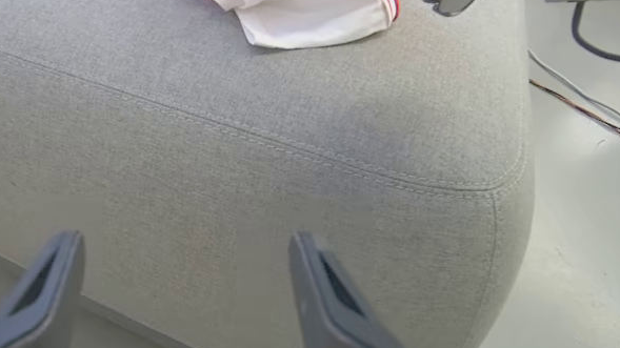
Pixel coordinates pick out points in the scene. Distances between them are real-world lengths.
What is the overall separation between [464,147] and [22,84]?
0.30 meters

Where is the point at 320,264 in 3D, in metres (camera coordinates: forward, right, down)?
(0.096, 0.002, 0.016)

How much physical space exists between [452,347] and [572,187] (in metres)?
0.74

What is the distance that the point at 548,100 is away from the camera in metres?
1.31

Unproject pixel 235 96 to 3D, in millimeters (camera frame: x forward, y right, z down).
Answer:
(348, -49, -52)

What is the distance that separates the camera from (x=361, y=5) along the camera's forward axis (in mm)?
405

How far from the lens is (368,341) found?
0.08m

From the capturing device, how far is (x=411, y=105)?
1.205ft

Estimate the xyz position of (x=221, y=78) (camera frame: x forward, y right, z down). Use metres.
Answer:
(0.354, -0.060, -0.066)

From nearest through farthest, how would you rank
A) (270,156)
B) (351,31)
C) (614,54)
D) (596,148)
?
(270,156), (351,31), (596,148), (614,54)

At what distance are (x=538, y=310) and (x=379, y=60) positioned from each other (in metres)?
0.50

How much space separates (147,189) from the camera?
34.5 centimetres

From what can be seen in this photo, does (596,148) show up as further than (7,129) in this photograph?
Yes

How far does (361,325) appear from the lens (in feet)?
0.27

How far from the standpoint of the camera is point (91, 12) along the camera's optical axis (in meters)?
0.38

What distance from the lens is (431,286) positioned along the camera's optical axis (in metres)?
0.35

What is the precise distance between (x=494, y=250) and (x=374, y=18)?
18.1 centimetres

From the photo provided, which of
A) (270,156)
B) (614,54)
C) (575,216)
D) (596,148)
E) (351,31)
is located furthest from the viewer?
(614,54)

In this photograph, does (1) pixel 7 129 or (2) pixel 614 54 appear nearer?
(1) pixel 7 129

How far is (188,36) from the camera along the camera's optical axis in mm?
374

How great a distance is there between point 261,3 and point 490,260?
9.45 inches

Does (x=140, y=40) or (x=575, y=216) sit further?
(x=575, y=216)

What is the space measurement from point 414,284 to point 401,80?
13.8 centimetres
